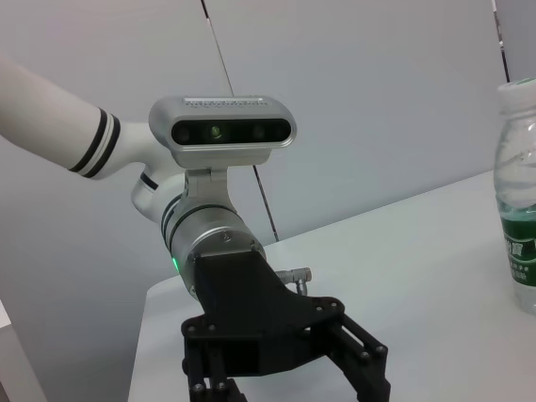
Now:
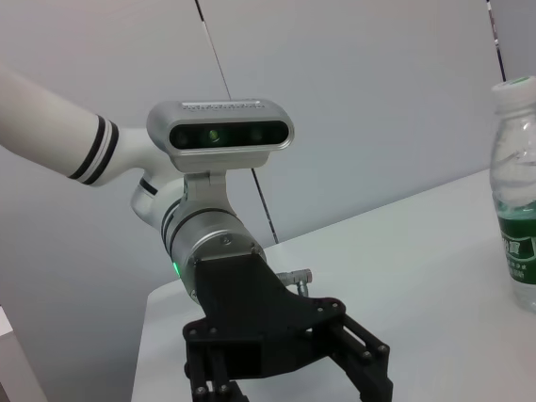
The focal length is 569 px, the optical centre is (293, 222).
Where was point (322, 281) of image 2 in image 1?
[321, 279]
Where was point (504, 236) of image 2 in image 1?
[507, 238]
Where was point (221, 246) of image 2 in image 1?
[221, 242]
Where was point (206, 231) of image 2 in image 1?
[207, 227]
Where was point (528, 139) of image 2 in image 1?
[534, 140]
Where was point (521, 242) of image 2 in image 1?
[524, 243]
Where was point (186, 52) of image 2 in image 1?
[189, 47]
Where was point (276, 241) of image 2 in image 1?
[276, 239]
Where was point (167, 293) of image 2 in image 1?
[166, 288]
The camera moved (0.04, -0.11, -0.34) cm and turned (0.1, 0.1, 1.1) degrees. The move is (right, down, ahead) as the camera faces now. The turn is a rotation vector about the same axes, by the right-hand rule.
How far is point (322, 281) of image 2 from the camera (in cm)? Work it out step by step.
Match in image 1: (321, 279)
Lens distortion: small
With the camera's turn undone = (321, 279) rotated by (-0.1, -0.1, -1.1) degrees = (321, 279)
Shift in y = 279 − 281 = -2 px, too small to triangulate
Depth by eye ≈ 65.5 cm
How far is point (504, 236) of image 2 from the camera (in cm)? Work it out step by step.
Match in image 1: (507, 238)
Lens distortion: small
With the camera's turn undone = (507, 238) rotated by (-0.1, -0.1, -1.1) degrees = (506, 235)
Shift in x = 506 − 504 = 2 px, too small to triangulate
Depth by eye ≈ 44.2 cm
